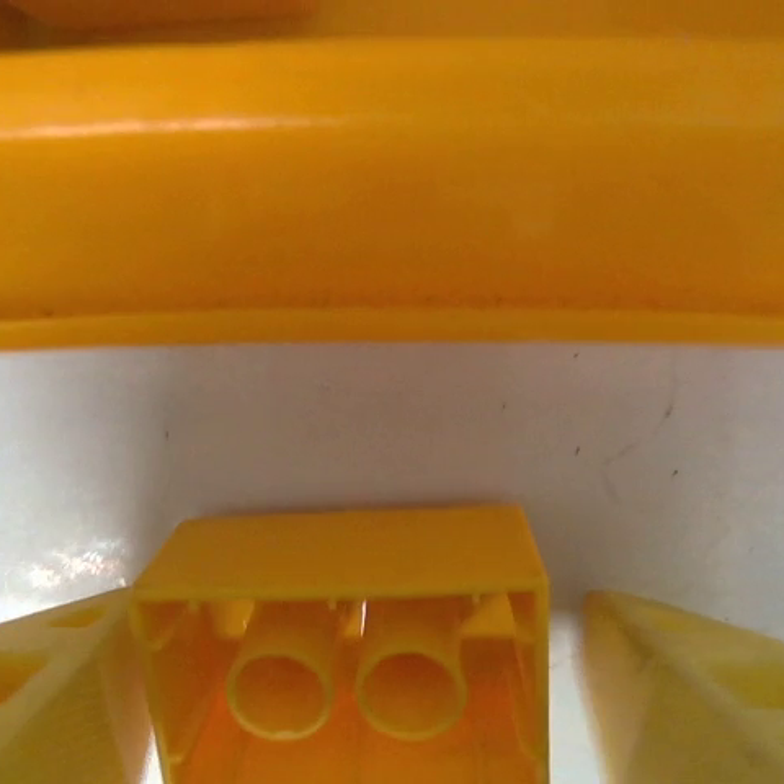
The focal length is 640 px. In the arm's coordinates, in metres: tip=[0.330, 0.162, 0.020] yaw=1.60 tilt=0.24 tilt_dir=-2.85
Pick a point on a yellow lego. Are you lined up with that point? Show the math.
Yellow lego: pixel (340, 565)
Going straight down, the gripper lands at: (376, 621)
Offset right in the image ≈ -0.004 m
Offset up in the image ≈ 0.017 m
Image right, in the arm's axes = (cos(yaw), sin(yaw)) = (cos(1.60), sin(1.60)) = (-0.029, 1.000)
Image up, in the arm's axes = (-sin(yaw), cos(yaw)) = (-1.000, -0.029)
Move = offset right × image right + offset up × image up = -0.004 × (-0.029, 1.000) + 0.017 × (-1.000, -0.029) = (-0.017, -0.004) m
New position = tip + move = (0.330, 0.162) + (-0.017, -0.004) = (0.313, 0.158) m
Length of the move = √((-0.017)² + (-0.004)²) = 0.017 m
Lined up (within 0.02 m)? 0.017 < 0.02, so yes
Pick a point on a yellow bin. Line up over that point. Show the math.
Yellow bin: pixel (371, 164)
Going straight down, the gripper lands at: (376, 621)
Offset right in the image ≈ 0.002 m
Offset up in the image ≈ 0.060 m
Image right, in the arm's axes = (cos(yaw), sin(yaw)) = (cos(1.60), sin(1.60)) = (-0.029, 1.000)
Image up, in the arm's axes = (-sin(yaw), cos(yaw)) = (-1.000, -0.029)
Move = offset right × image right + offset up × image up = 0.002 × (-0.029, 1.000) + 0.060 × (-1.000, -0.029) = (-0.060, 0.000) m
New position = tip + move = (0.330, 0.162) + (-0.060, 0.000) = (0.270, 0.162) m
Length of the move = √((-0.060)² + 0.000²) = 0.060 m
Lined up before the move (within 0.02 m)? 0.060 ≥ 0.02, so no
